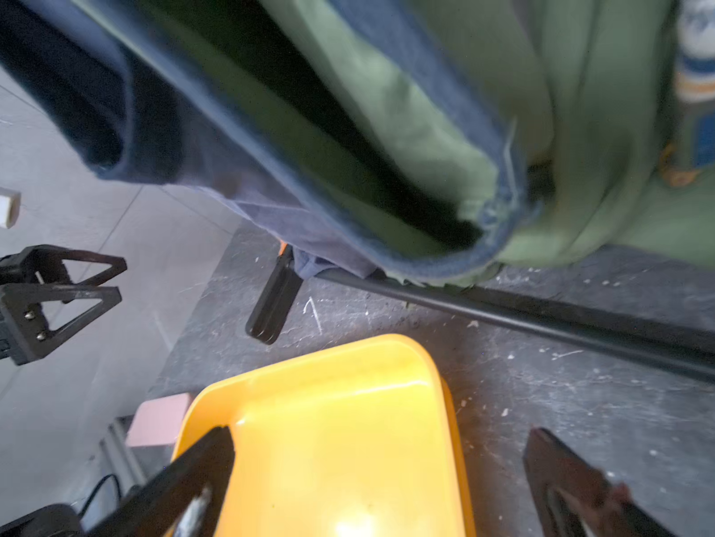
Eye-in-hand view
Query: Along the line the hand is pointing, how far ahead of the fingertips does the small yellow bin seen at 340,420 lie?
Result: About 170 mm along the axis.
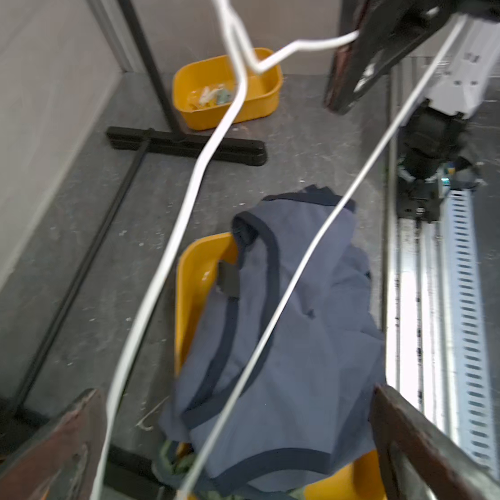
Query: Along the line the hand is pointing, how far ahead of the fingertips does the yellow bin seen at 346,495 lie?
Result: About 131 mm along the axis.
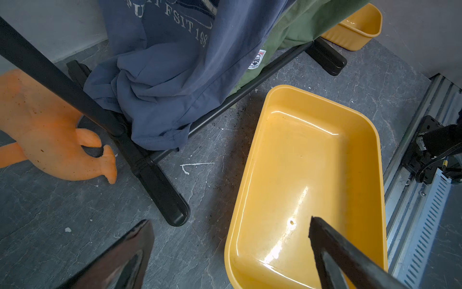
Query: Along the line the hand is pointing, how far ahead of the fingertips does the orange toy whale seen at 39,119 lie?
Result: About 173 mm along the axis.
